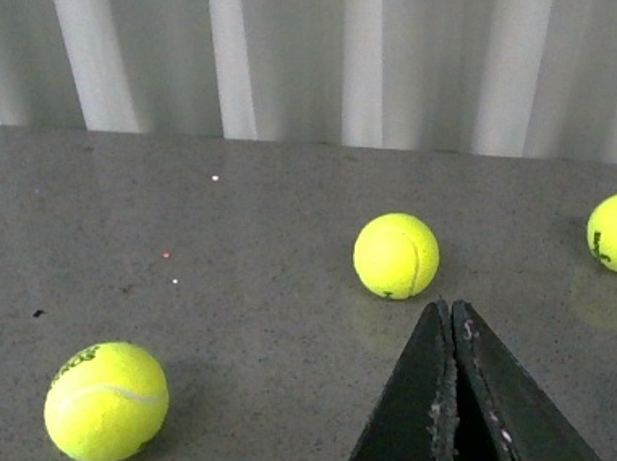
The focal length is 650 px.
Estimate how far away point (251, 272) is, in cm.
54.1
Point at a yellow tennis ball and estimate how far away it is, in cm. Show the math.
Position in the image: (106, 410)
Edges: (67, 363), (147, 443)
Size in the image = sqrt((147 - 67)^2 + (443 - 363)^2) = 113 px
True size ≈ 6.6 cm
Distance = focal length * true size / size in the image = 650 * 6.6 / 113 = 38.0 cm
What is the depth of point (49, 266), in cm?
53.4
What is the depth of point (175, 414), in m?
0.417
